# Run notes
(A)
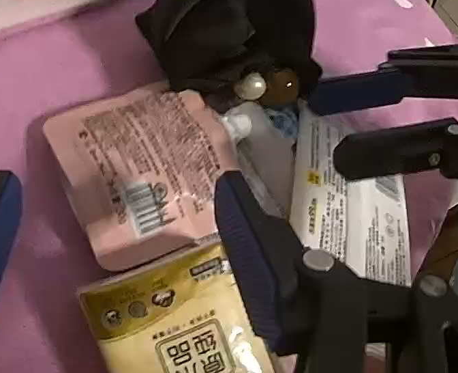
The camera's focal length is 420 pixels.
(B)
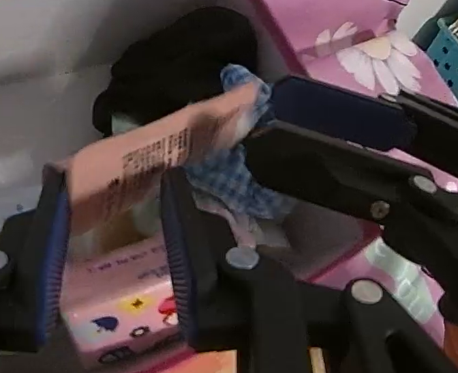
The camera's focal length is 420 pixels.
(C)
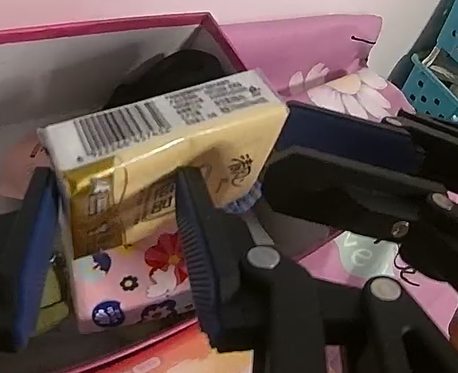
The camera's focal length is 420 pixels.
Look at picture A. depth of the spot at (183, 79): 0.183 meters
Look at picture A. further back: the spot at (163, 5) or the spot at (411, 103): the spot at (411, 103)
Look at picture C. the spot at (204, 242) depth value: 0.093 meters
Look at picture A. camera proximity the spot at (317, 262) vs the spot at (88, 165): the spot at (317, 262)
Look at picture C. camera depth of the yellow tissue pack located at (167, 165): 0.117 meters
